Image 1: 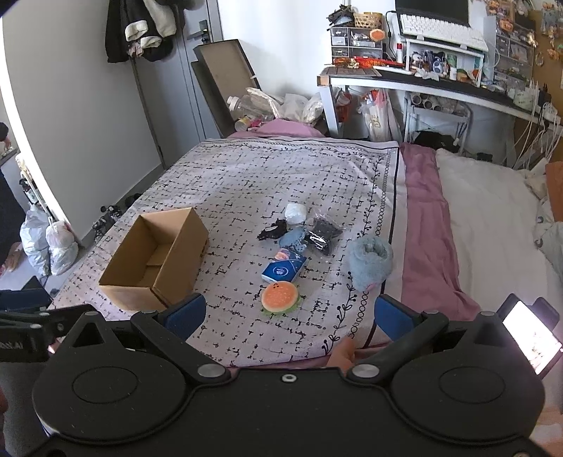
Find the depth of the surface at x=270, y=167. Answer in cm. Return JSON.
{"result_cm": 77.4}
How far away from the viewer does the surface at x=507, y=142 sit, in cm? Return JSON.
{"result_cm": 93.3}
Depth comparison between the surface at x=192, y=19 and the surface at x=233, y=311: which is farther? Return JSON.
{"result": "surface at x=192, y=19"}
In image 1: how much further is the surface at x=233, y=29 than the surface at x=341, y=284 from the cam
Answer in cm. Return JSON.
{"result_cm": 63.1}
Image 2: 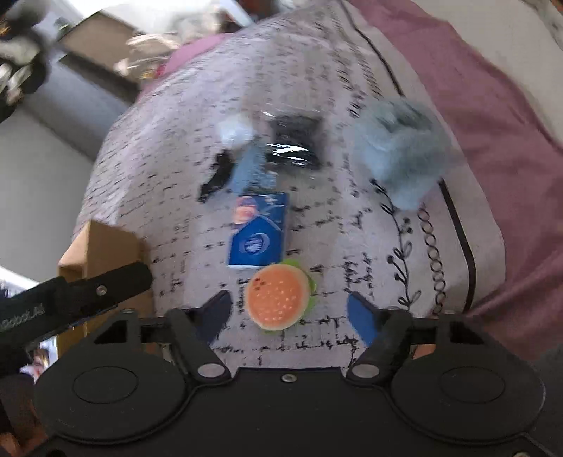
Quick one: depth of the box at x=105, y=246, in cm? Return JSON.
{"result_cm": 25.9}
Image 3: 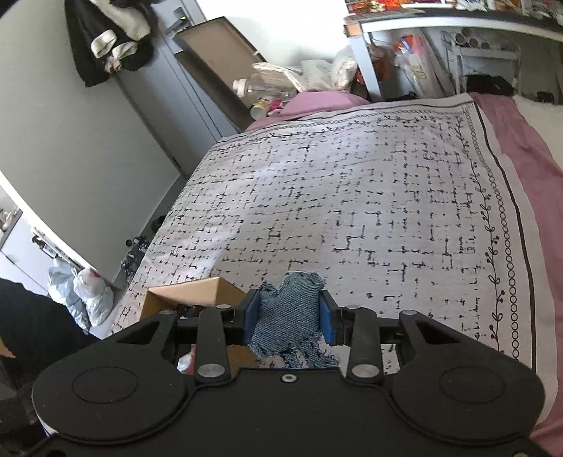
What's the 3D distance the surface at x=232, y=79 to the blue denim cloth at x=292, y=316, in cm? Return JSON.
{"result_cm": 94.3}
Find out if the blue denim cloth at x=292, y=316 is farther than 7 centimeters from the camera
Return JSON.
{"result": true}
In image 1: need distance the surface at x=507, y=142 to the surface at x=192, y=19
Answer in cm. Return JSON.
{"result_cm": 182.7}
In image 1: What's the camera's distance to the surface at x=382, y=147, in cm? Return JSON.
{"result_cm": 76.9}
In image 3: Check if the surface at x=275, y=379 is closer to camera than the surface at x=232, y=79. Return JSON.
{"result": true}
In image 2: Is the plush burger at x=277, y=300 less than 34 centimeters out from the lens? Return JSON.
{"result": true}
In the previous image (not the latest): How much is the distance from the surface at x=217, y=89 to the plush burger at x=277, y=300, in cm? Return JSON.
{"result_cm": 40.0}
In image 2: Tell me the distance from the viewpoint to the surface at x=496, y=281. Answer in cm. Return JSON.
{"result_cm": 15.2}
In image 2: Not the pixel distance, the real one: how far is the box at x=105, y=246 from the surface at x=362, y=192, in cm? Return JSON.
{"result_cm": 29.2}
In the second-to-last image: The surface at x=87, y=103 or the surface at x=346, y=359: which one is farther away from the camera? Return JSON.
{"result": "surface at x=87, y=103"}
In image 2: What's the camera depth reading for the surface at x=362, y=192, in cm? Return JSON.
{"result_cm": 23.3}
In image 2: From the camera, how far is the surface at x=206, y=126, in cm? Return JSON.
{"result_cm": 37.1}
